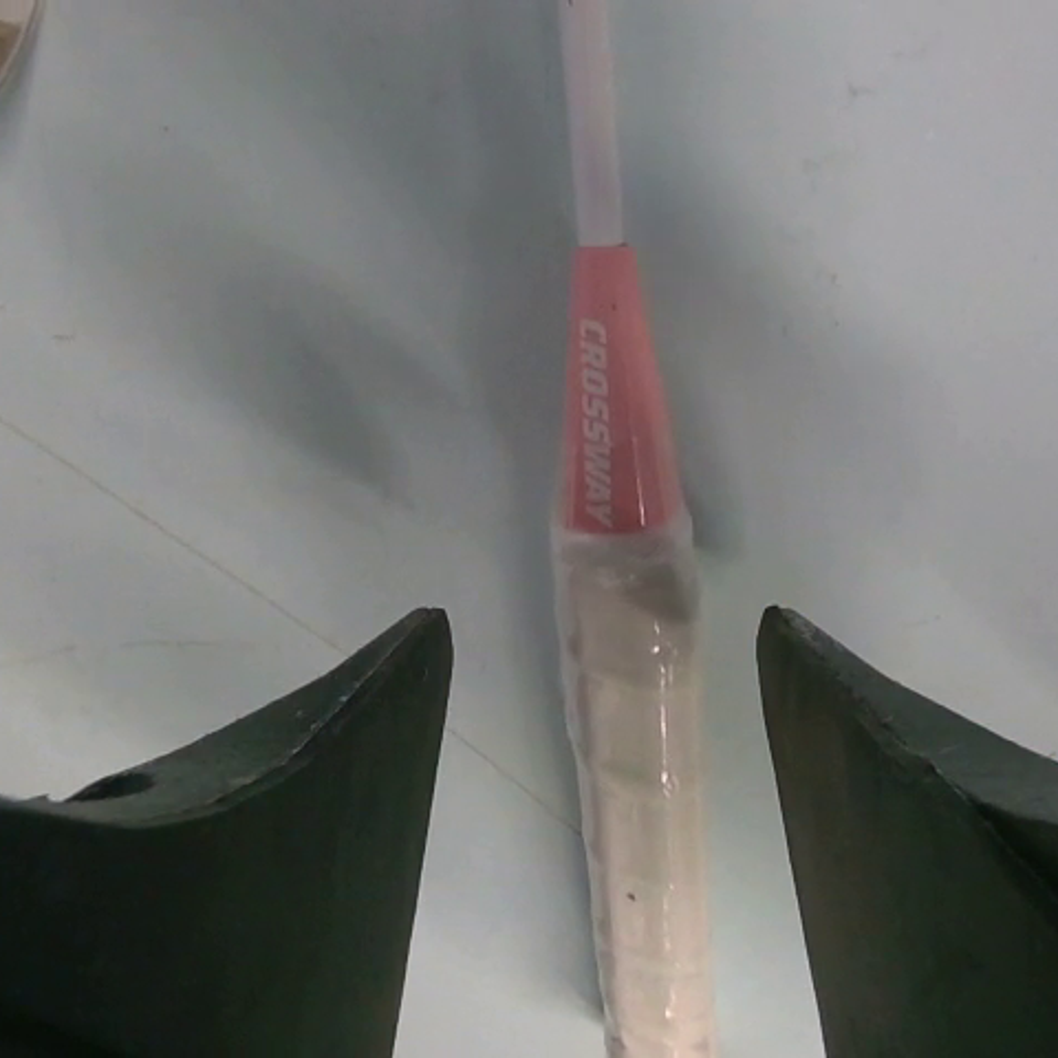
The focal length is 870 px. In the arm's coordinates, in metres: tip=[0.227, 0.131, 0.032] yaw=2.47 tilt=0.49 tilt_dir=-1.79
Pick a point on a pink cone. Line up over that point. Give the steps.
Pink cone: at (613, 430)
Where the gripper would land: (606, 628)
Gap right in the image: about 0.001 m
Gap up in the image: about 0.035 m
Image right, in the arm's axes = (cos(yaw), sin(yaw)) = (cos(2.47), sin(2.47)) = (-0.783, 0.622)
Image up, in the arm's axes = (-sin(yaw), cos(yaw)) = (-0.622, -0.783)
Move = gap right * image right + gap up * image up = 0.001 * (-0.783, 0.622) + 0.035 * (-0.622, -0.783) = (-0.023, -0.027) m
Goal = tip + move = (0.227, 0.131) + (-0.023, -0.027) = (0.204, 0.104) m
Length of the move = sqrt((-0.023)^2 + (-0.027)^2) = 0.035 m
Already lined up (within 0.02 m)? 0.035 >= 0.02, so no
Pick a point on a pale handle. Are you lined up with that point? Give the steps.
Pale handle: at (635, 838)
Where the gripper would land: (606, 628)
Gap right in the image: about 0.005 m
Gap up in the image: about -0.048 m
Image right, in the arm's axes = (cos(yaw), sin(yaw)) = (cos(2.47), sin(2.47)) = (-0.783, 0.622)
Image up, in the arm's axes = (-sin(yaw), cos(yaw)) = (-0.622, -0.783)
Move = gap right * image right + gap up * image up = 0.005 * (-0.783, 0.622) + (-0.048) * (-0.622, -0.783) = (0.026, 0.041) m
Goal = tip + move = (0.227, 0.131) + (0.026, 0.041) = (0.253, 0.172) m
Length of the move = sqrt(0.026^2 + 0.041^2) = 0.049 m
Lined up (within 0.02 m)? 0.049 >= 0.02, so no
